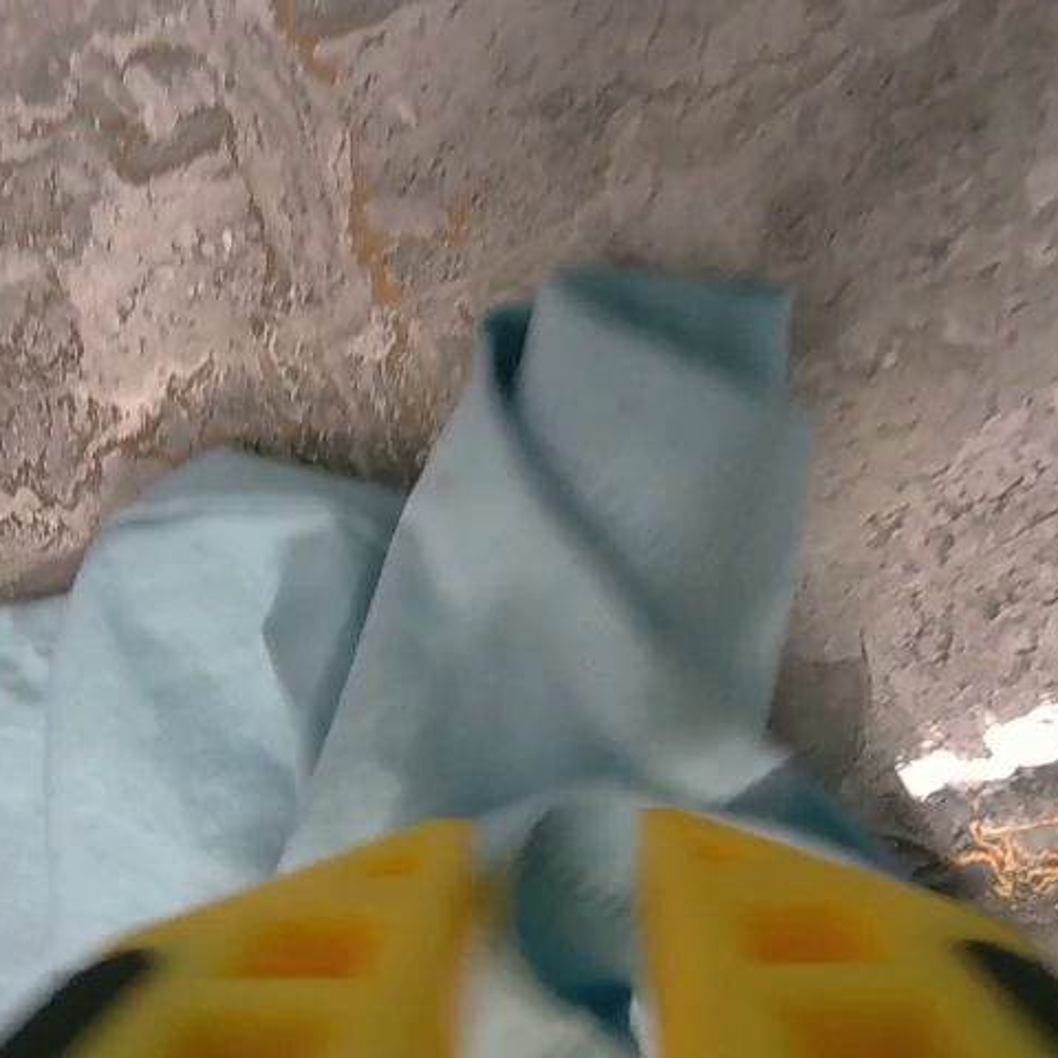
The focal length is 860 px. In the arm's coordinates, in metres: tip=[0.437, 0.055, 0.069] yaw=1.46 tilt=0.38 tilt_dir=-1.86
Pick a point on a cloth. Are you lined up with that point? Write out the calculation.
Cloth: pixel (294, 662)
Where the gripper would land: (617, 736)
Error right in the image ≈ -0.057 m
Error up in the image ≈ -0.002 m
Image right, in the arm's axes = (cos(yaw), sin(yaw)) = (cos(1.46), sin(1.46)) = (0.111, 0.994)
Image up, in the arm's axes = (-sin(yaw), cos(yaw)) = (-0.994, 0.111)
Move = error right × image right + error up × image up = -0.057 × (0.111, 0.994) + (-0.002) × (-0.994, 0.111) = (-0.004, -0.057) m
New position = tip + move = (0.437, 0.055) + (-0.004, -0.057) = (0.433, -0.002) m
Distance to move = √((-0.004)² + (-0.057)²) = 0.057 m
Lined up (within 0.02 m)? 0.057 ≥ 0.02, so no
